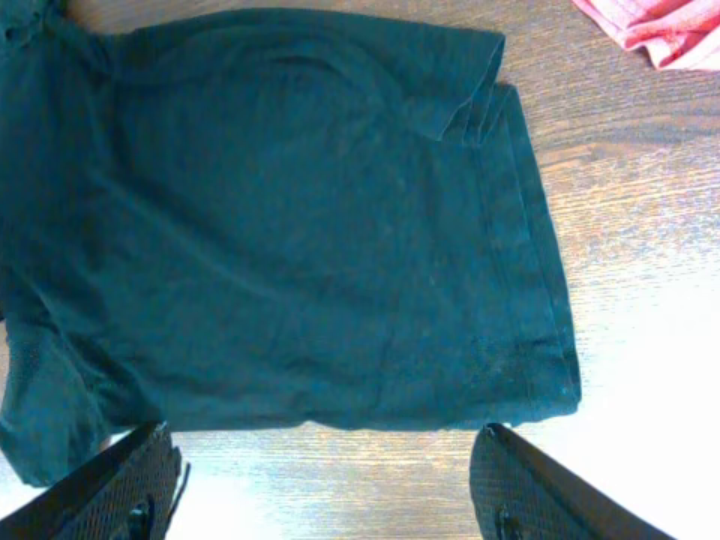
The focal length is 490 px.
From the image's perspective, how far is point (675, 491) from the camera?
0.292 m

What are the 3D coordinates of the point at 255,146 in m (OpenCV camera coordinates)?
(-0.077, -0.091, 0.354)

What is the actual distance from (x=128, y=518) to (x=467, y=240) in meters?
0.271

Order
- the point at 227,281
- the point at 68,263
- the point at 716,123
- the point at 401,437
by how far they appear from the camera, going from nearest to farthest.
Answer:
the point at 716,123, the point at 401,437, the point at 227,281, the point at 68,263

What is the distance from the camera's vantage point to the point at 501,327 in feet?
1.028

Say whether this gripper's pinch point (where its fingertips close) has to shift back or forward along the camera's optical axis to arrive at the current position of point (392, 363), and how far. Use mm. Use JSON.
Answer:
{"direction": "forward", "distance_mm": 237}

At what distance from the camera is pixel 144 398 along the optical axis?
1.256 feet

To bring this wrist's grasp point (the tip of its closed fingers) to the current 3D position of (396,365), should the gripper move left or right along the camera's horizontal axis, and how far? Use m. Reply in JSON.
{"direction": "right", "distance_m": 0.032}

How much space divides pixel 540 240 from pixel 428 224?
0.069 meters

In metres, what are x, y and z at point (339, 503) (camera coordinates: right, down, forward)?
(-0.015, 0.167, 0.348)

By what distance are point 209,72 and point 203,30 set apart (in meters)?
0.034

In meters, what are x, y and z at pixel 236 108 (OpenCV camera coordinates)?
(-0.093, -0.121, 0.357)

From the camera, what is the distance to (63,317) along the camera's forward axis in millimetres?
387

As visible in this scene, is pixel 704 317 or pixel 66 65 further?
pixel 66 65

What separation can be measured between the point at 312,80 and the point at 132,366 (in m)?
0.266

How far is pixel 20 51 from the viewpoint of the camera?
1.305 ft

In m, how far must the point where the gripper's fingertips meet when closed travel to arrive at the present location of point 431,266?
0.238

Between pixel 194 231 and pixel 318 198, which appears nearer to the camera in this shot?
pixel 318 198

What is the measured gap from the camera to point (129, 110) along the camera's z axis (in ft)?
1.250

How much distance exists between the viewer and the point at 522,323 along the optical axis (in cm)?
31.0

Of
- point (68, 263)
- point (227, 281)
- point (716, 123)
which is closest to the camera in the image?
point (716, 123)

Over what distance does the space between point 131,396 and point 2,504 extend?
0.681 feet

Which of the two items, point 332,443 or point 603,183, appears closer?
point 603,183

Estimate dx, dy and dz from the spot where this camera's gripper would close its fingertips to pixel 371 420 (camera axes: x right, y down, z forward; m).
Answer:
(0.015, 0.069, 0.243)

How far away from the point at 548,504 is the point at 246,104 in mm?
343

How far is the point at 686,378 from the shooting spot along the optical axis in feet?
0.949

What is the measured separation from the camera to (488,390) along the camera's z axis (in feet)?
1.035
